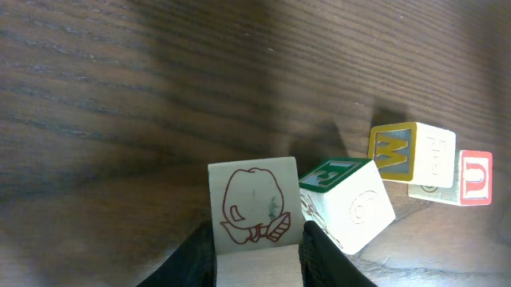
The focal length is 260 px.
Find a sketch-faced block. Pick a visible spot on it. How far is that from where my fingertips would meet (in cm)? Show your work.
Where the fingertips would meet: pixel (255, 235), depth: about 9.5 cm
Sketch-faced block: pixel (346, 204), depth: about 10.6 cm
Forward = object depth - fingertip depth = 10.6 - 9.5 = 1.1 cm
Right of the fingertips: about 3.7 cm
Down from the fingertips: about -0.9 cm
Straight-line distance = sqrt(forward^2 + right^2 + down^2) = sqrt(1.1^2 + 3.7^2 + (-0.9)^2) = 4.0 cm
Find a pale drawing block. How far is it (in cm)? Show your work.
Position in the image: (412, 147)
Edge pixels: (408, 183), (415, 122)
Size in pixels = sqrt((415 - 408)^2 + (183 - 122)^2) = 61 px
Real size: about 3.0 cm
Depth = focal length * real size / size in pixels = 260 * 3.0 / 61 = 12.8 cm
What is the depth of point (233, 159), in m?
0.12
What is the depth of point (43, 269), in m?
0.09
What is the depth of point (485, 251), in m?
0.20
